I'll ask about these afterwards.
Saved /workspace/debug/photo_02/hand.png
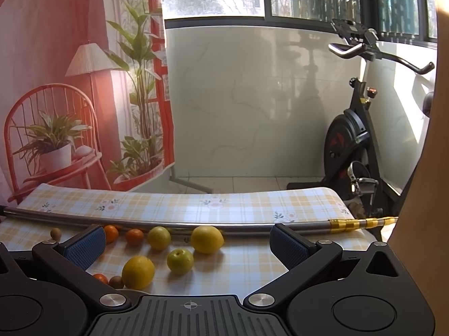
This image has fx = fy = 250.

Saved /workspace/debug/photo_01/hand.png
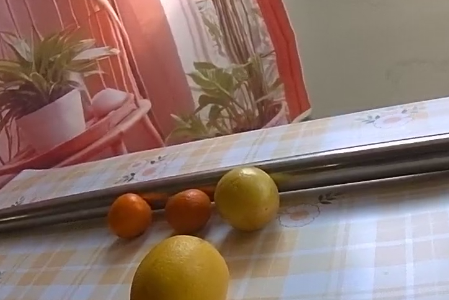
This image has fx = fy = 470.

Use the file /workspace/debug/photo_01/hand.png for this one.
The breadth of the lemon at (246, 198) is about 4.6 cm.
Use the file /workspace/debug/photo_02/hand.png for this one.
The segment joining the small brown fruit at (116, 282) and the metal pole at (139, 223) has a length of 15.7 cm.
